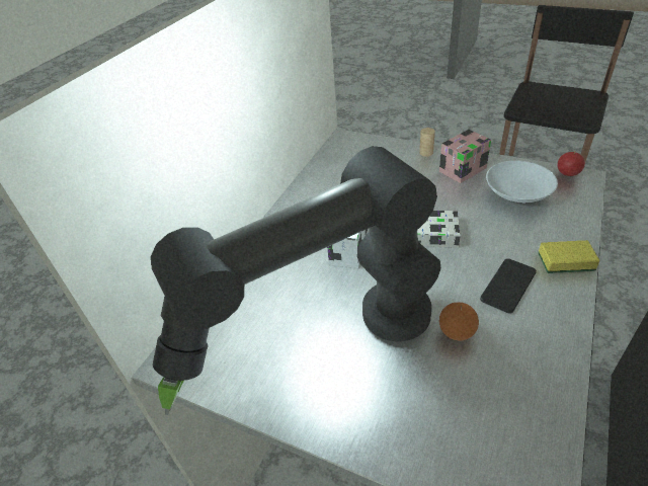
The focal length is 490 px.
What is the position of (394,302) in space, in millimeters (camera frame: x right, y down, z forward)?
(136, 114, 943)

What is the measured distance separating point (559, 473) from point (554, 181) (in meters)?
0.76

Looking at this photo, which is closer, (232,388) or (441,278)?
(232,388)

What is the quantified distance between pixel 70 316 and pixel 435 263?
1.99m

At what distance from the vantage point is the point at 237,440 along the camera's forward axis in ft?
4.88

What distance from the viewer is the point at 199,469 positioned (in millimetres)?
1313

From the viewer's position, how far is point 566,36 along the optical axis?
7.973 feet

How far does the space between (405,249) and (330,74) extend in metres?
0.84

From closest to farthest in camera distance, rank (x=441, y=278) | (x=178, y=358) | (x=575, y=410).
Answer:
(x=178, y=358), (x=575, y=410), (x=441, y=278)

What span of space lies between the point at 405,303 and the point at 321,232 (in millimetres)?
261

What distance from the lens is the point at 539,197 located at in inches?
47.87

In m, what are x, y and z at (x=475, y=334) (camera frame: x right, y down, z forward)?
(0.303, 0.184, 0.979)

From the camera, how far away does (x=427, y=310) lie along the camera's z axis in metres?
0.99

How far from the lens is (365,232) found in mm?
1178

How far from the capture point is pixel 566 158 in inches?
51.34

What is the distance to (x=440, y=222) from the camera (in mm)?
1178

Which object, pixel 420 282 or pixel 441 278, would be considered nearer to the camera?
pixel 420 282

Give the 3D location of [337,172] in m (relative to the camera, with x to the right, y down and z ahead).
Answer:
(0.040, -0.207, 1.438)

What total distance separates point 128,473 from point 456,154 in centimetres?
152.8

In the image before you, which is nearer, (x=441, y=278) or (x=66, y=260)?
(x=66, y=260)

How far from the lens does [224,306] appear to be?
734mm

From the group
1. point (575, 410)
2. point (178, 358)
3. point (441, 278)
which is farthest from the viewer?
point (441, 278)

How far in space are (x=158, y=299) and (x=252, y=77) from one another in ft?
1.76
